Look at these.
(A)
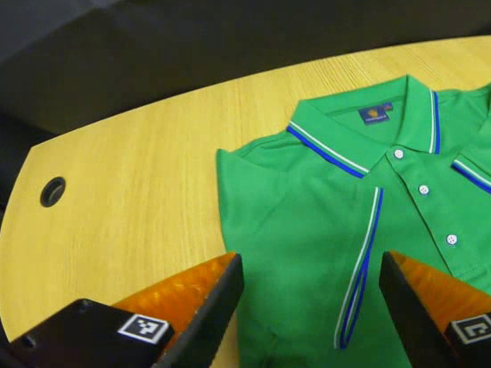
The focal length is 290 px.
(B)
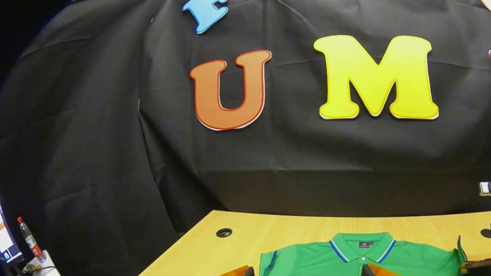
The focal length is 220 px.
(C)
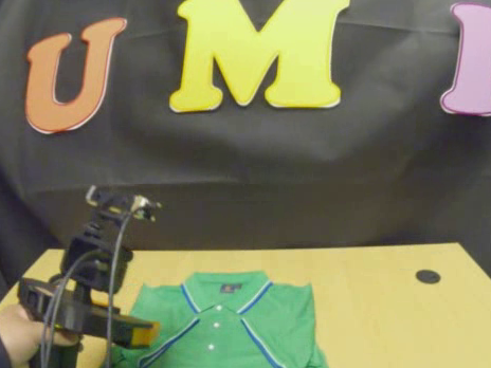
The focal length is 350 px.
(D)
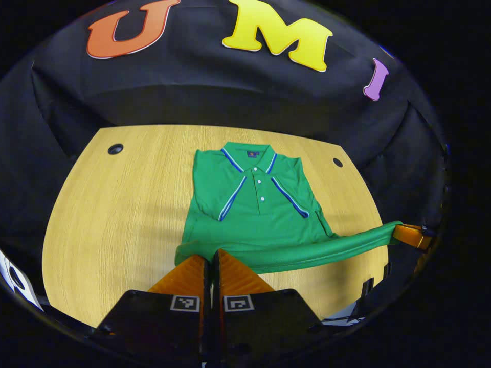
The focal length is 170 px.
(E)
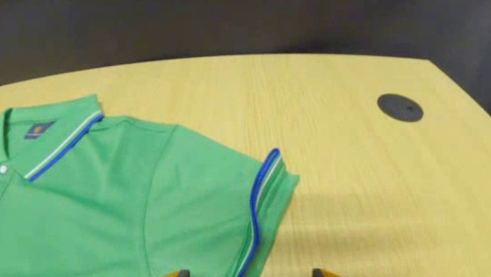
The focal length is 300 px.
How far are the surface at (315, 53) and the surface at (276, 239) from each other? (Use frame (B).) around 62.4 centimetres
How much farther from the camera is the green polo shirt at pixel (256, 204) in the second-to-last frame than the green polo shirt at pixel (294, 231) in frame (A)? 16.4 centimetres
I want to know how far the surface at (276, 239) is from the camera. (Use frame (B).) around 52.6 centimetres
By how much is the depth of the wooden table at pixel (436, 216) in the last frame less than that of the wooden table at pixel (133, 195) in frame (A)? 11.6 centimetres
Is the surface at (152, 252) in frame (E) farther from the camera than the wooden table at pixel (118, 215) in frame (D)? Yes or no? no
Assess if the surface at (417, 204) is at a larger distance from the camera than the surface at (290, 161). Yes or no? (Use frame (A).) no
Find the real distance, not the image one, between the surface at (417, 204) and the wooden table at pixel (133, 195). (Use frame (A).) around 26.7 centimetres
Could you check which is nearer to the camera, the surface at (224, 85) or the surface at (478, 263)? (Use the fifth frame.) the surface at (478, 263)
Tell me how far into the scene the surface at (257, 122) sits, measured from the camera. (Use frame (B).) around 67.8 centimetres
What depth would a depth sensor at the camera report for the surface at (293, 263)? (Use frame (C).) around 71.4 centimetres
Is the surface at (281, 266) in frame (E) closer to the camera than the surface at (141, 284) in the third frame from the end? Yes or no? yes
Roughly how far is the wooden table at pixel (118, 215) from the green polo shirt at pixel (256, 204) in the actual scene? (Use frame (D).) around 31.3 centimetres
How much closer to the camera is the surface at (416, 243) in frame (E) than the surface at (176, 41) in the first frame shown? 16.2 centimetres
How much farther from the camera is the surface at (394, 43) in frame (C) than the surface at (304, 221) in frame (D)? 23.2 centimetres
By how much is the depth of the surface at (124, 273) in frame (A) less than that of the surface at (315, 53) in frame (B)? 35.9 centimetres
